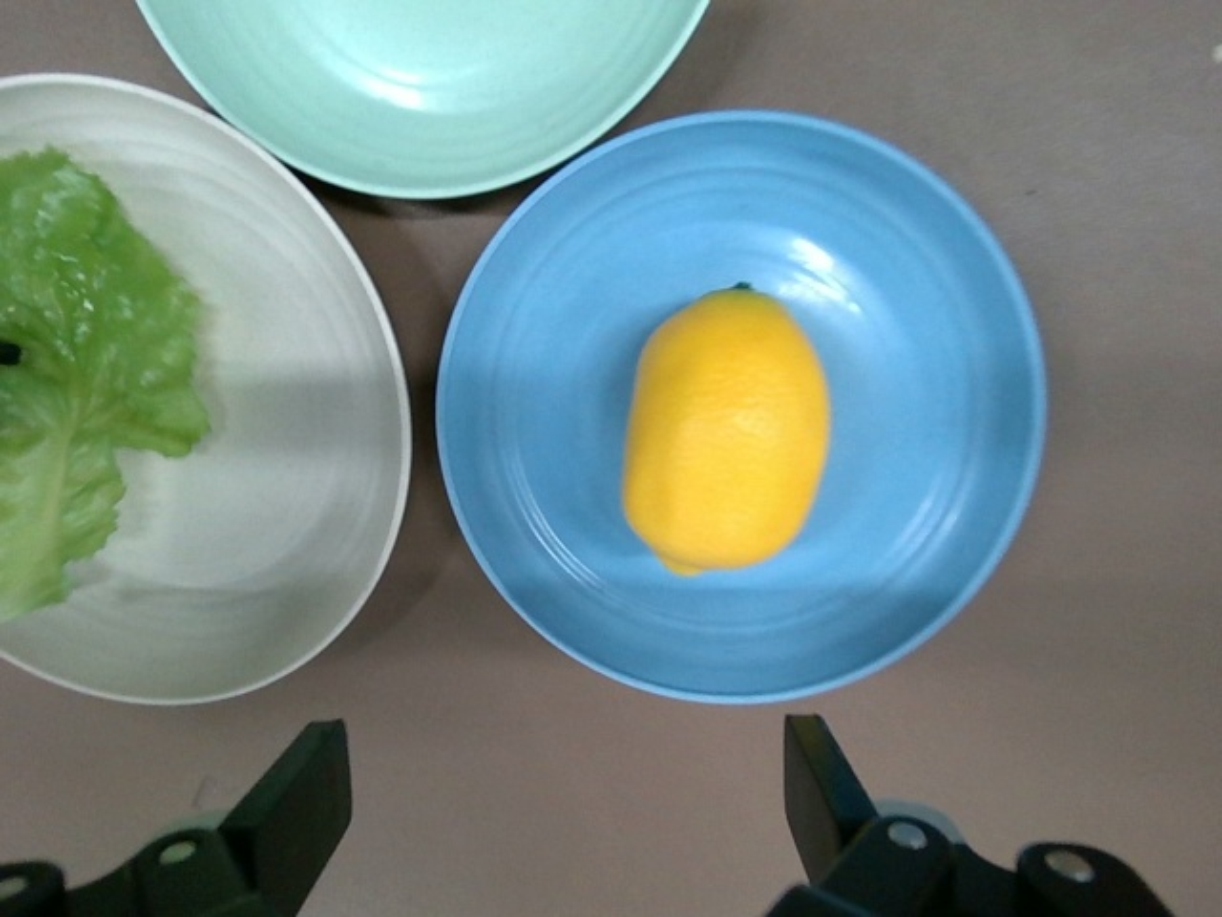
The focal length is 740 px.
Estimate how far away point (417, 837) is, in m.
0.33
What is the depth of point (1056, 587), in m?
0.27
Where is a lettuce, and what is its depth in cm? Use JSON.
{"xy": [86, 363], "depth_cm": 24.7}
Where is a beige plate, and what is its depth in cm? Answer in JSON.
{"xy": [287, 478], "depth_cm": 28.4}
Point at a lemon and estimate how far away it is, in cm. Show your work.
Pixel: (726, 430)
Edge pixels: (714, 569), (743, 285)
Span in pixels = √((743 − 714)² + (569 − 285)²) = 285 px
Actual span ≈ 8.5 cm
Distance = focal length × actual span ÷ span in pixels = 740 × 8.5 ÷ 285 = 22.1 cm
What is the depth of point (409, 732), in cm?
31.5
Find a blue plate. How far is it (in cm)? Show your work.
Pixel: (917, 287)
Edge pixels: (436, 406), (1047, 406)
Span in pixels = 1047 − 436 = 611 px
Actual span ≈ 19.5 cm
Distance = focal length × actual span ÷ span in pixels = 740 × 19.5 ÷ 611 = 23.6 cm
